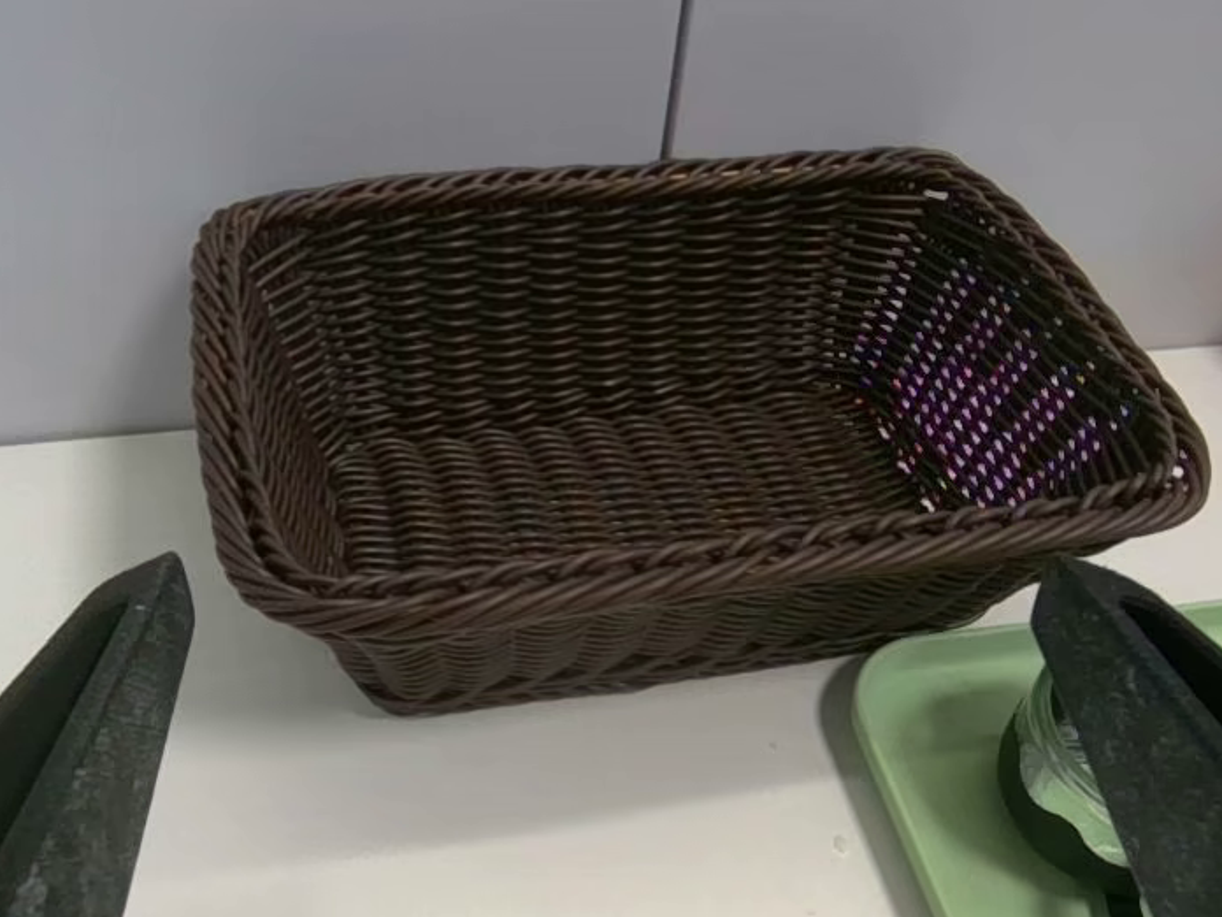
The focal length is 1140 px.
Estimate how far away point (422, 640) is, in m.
0.300
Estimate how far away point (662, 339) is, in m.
0.462
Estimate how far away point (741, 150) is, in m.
0.426
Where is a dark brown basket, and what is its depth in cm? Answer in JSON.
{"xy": [682, 418], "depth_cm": 47.4}
